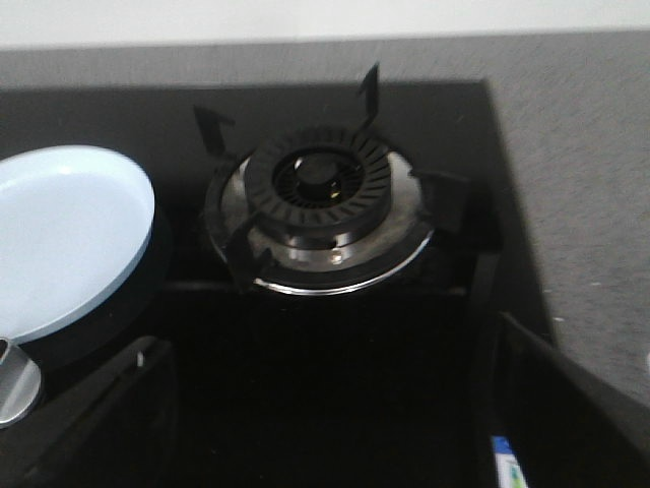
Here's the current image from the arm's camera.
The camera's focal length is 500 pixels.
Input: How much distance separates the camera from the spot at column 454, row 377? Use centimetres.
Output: That's 29.1 centimetres.
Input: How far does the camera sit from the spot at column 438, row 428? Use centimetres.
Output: About 27.3 centimetres from the camera.
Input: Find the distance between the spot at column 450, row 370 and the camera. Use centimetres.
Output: About 29.4 centimetres from the camera.
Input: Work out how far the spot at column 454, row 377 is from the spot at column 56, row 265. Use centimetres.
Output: Roughly 28.2 centimetres in a straight line.
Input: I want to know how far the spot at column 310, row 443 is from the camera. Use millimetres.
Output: Its depth is about 273 millimetres.
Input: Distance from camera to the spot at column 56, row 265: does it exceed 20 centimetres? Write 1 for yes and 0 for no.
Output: 1
